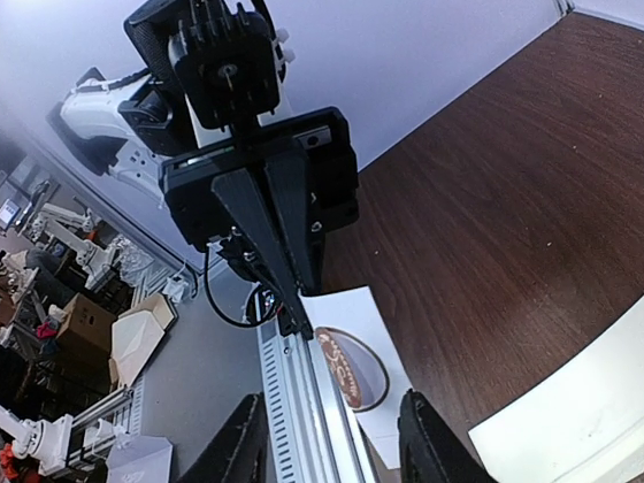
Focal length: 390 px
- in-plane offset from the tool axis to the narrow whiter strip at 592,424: 0.229 metres to the right, 0.186 metres down
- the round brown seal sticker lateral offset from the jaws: 0.007 metres to the right
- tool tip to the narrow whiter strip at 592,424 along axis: 0.086 metres
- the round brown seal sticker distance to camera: 0.112 metres
